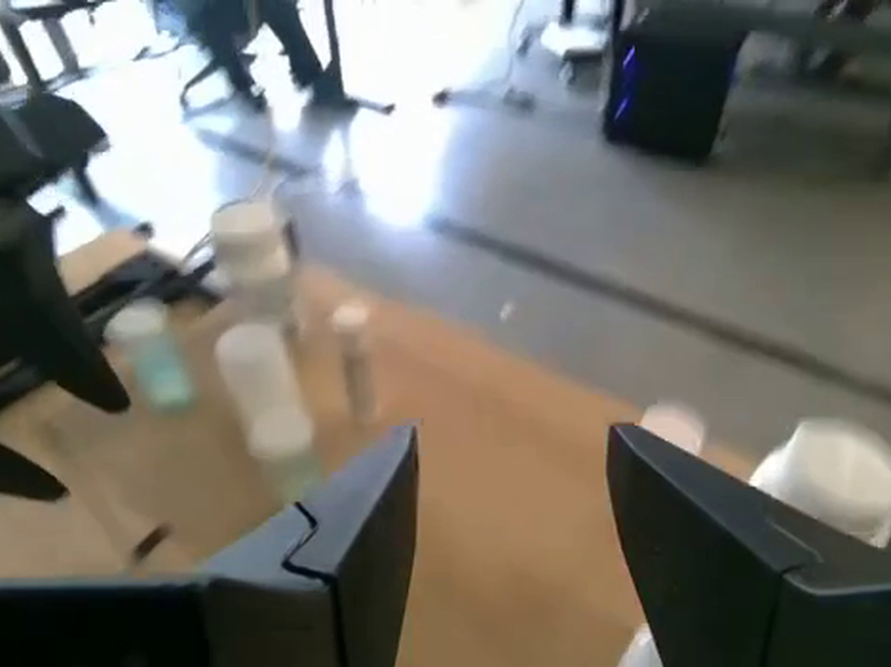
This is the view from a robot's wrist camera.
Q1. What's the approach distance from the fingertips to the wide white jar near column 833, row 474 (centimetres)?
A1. ~9.5 cm

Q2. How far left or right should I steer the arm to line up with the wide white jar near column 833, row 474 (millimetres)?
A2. right 123 mm

